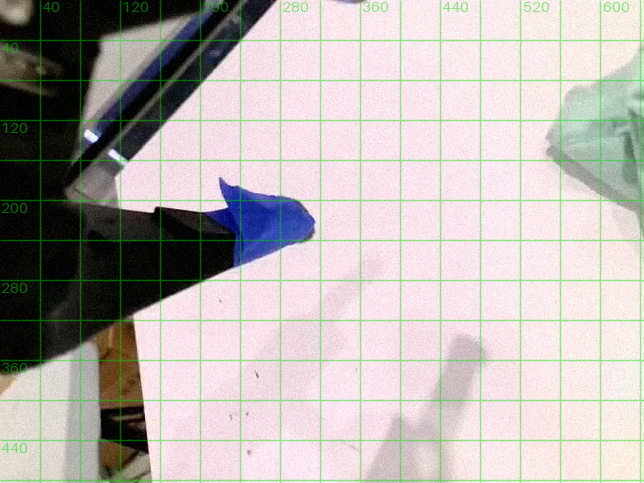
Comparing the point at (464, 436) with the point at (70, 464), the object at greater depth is the point at (70, 464).
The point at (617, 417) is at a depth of 116 mm.
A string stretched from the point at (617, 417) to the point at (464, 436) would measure 47 mm.
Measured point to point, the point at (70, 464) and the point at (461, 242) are 299 mm apart.
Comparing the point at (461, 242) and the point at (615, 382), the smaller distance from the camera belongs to the point at (615, 382).
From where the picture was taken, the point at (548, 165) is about 186 mm away.
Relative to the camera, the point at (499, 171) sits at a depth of 204 mm.
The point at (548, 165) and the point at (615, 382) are 105 mm apart.
